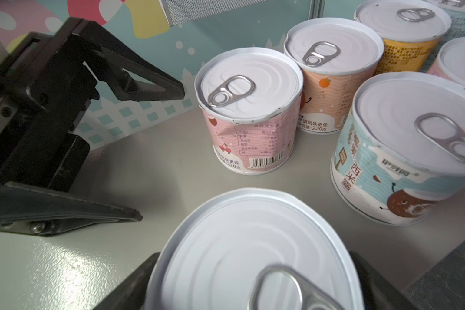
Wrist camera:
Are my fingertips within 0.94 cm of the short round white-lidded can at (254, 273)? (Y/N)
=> N
